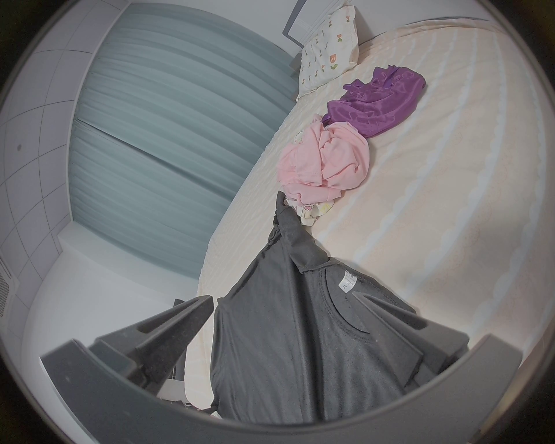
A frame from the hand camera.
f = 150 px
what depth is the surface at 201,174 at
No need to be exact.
Approx. 147 cm.

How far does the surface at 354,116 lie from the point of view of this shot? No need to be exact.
Approx. 25 cm.

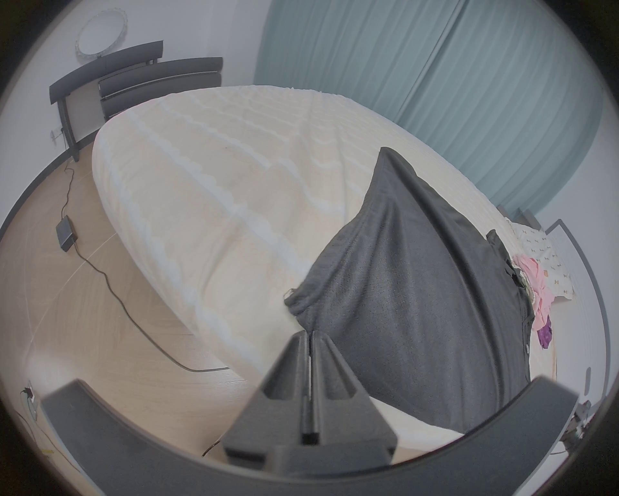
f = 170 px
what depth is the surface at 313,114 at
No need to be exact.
Approx. 37 cm.

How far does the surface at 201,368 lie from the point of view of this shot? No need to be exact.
Approx. 35 cm.

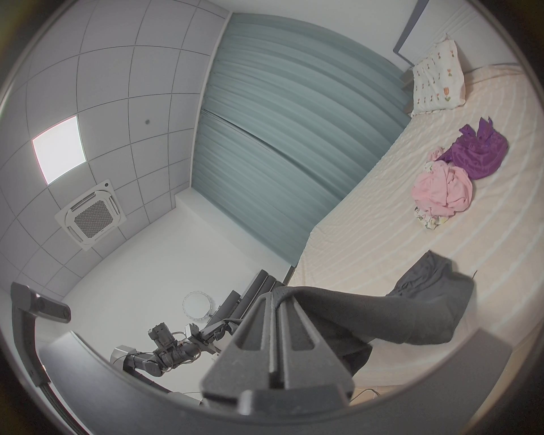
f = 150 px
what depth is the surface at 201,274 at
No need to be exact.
Approx. 245 cm.

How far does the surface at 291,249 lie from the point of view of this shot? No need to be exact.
Approx. 271 cm.

